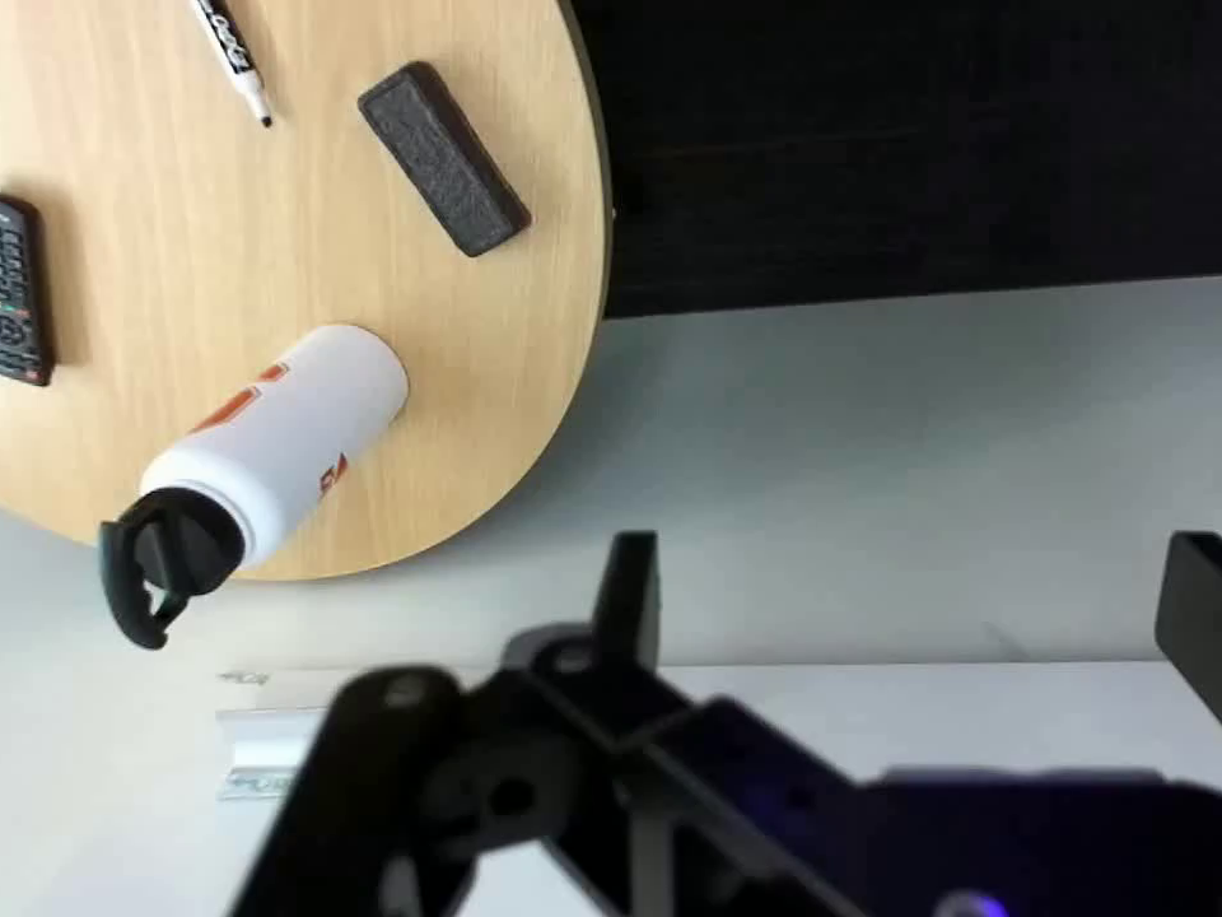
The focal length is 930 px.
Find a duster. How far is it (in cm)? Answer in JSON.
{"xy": [444, 158], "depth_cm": 62.4}
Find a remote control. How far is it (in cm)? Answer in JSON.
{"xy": [3, 287], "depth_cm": 74.5}
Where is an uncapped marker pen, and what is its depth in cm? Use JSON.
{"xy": [231, 52], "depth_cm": 62.6}
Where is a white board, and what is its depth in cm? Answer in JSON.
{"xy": [903, 713], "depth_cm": 64.6}
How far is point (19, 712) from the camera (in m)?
0.789
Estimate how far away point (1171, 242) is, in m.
1.394
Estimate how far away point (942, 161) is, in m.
1.373
